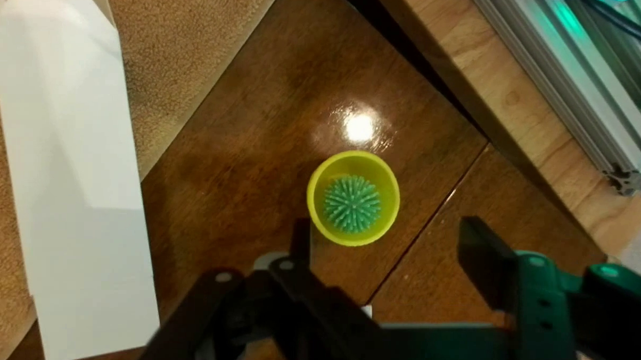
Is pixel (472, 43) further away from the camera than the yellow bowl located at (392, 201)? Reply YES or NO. YES.
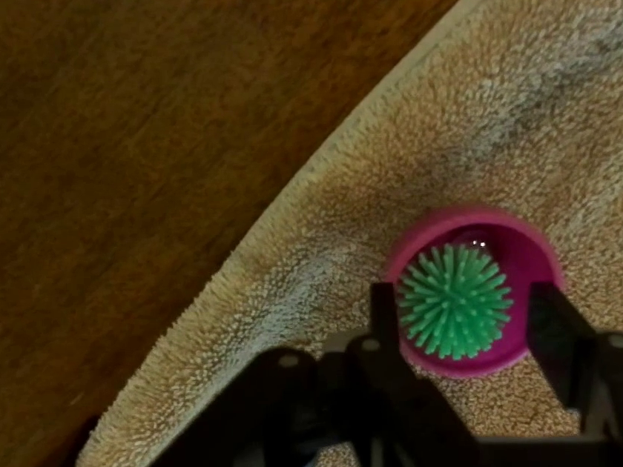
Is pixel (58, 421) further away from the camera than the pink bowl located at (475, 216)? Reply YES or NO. YES.
